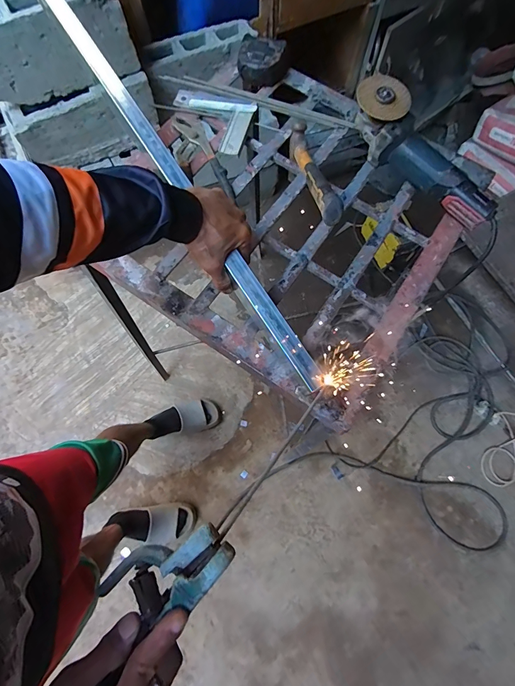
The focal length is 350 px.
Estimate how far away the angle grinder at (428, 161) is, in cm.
54.7
